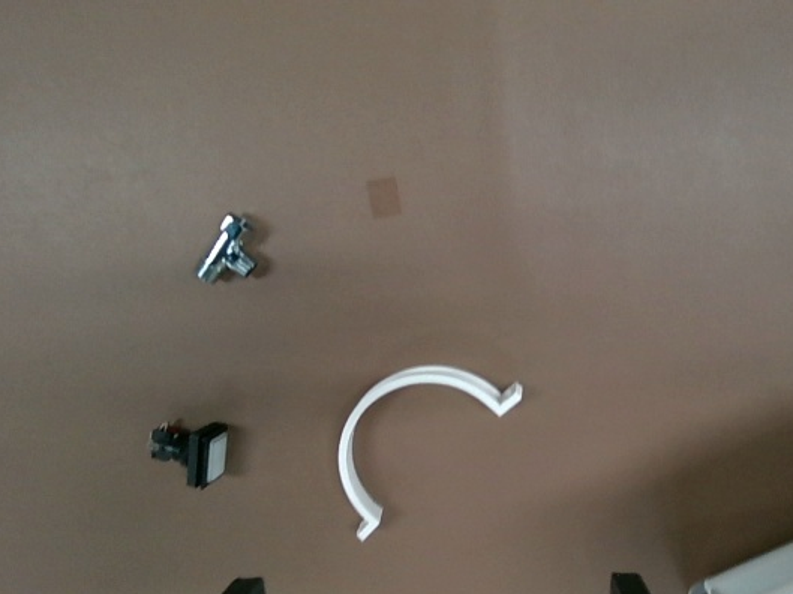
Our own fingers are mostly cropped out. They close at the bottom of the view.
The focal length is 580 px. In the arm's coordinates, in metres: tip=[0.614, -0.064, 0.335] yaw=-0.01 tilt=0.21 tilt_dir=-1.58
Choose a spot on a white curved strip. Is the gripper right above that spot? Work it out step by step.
White curved strip: at (448, 375)
Spot straight below the gripper: (464, 322)
Offset right in the image ≈ -0.015 m
Offset up in the image ≈ -0.042 m
Image right, in the arm's axes = (cos(yaw), sin(yaw)) = (cos(-0.01), sin(-0.01)) = (1.000, -0.010)
Image up, in the arm's axes = (-sin(yaw), cos(yaw)) = (0.010, 1.000)
Move = offset right × image right + offset up × image up = -0.015 × (1.000, -0.010) + (-0.042) × (0.010, 1.000) = (-0.015, -0.042) m
New position = tip + move = (0.614, -0.064) + (-0.015, -0.042) = (0.599, -0.106) m
Distance to move = √((-0.015)² + (-0.042)²) = 0.045 m
Lined up (within 0.02 m)? 0.045 ≥ 0.02, so no
